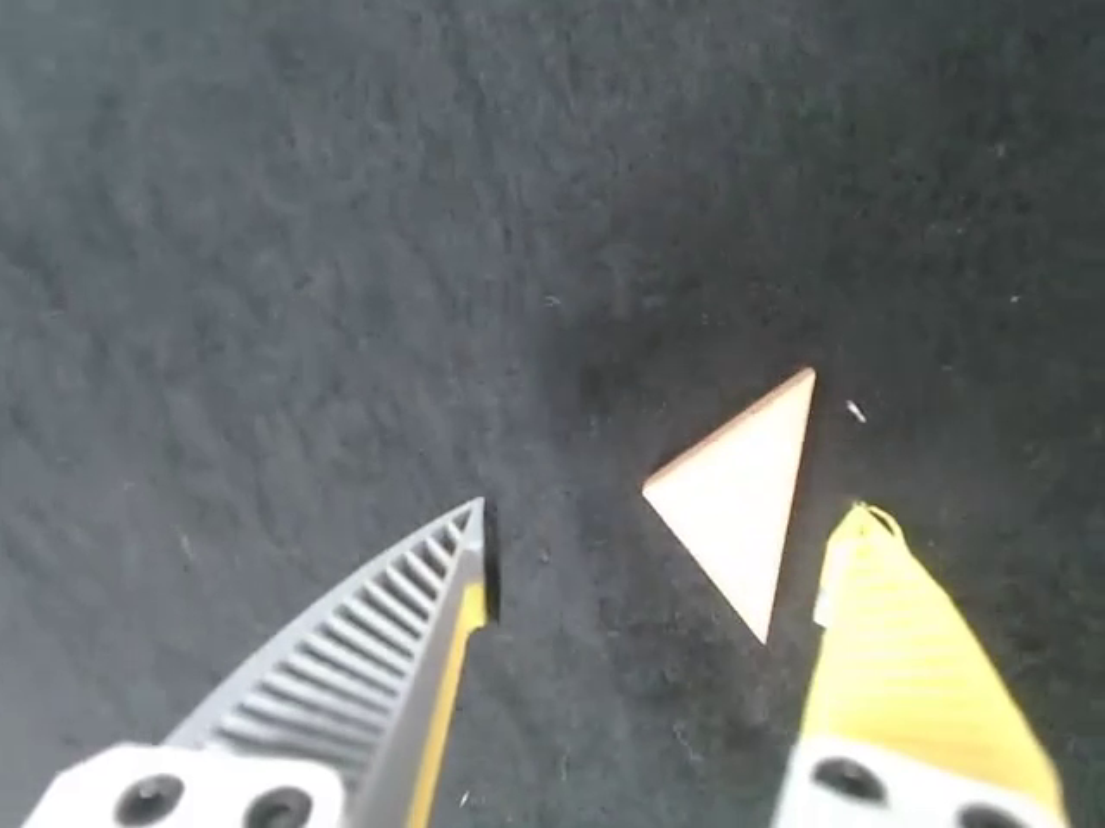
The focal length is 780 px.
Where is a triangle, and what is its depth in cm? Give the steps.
Pixel: (739, 499)
Opposite edges: (647, 479), (792, 506)
Size in pixels = sqrt((792 - 647)^2 + (506 - 479)^2) = 147 px
Real size: about 2.5 cm
Depth = focal length * real size / size in pixels = 780 * 2.5 / 147 = 13.3 cm
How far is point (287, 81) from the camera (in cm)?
13.6
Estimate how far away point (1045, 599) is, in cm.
13.7
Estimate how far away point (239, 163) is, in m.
0.141
